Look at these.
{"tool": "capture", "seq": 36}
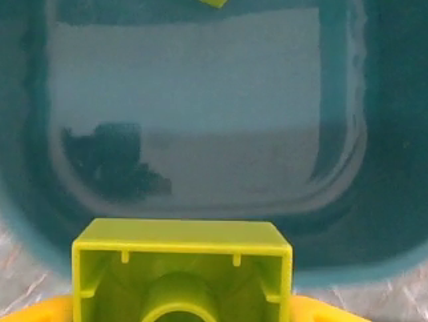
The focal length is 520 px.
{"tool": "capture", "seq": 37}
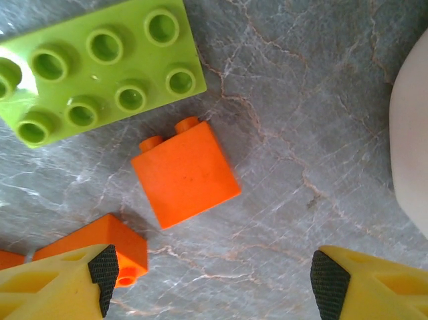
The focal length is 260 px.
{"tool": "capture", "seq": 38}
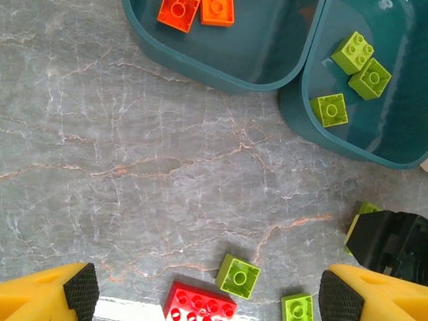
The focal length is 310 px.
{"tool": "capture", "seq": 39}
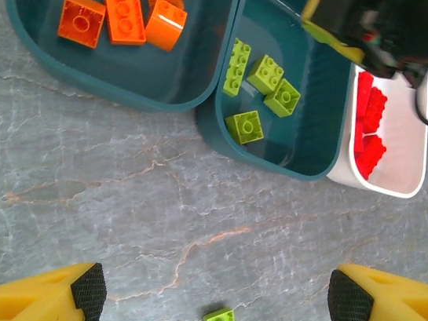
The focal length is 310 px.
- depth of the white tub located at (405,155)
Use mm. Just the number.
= 451
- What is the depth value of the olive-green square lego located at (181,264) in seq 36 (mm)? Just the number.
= 86
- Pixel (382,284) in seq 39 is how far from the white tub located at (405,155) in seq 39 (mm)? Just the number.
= 448
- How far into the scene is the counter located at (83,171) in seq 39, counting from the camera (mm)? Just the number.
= 275
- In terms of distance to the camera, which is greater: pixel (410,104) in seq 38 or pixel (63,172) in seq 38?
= pixel (410,104) in seq 38
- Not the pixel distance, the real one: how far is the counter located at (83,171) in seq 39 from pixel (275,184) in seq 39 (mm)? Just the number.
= 220
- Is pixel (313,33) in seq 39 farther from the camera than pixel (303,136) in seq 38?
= No.
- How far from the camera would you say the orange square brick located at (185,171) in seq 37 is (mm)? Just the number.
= 93
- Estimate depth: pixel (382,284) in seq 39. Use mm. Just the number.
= 75
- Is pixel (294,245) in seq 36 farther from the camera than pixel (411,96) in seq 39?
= No.
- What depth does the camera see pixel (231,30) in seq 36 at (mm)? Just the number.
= 222
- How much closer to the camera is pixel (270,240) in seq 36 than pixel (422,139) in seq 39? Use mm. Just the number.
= 356
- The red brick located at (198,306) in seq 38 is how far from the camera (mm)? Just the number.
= 288
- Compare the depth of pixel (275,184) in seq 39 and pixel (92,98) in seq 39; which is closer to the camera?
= pixel (92,98) in seq 39
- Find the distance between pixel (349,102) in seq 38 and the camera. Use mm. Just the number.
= 365
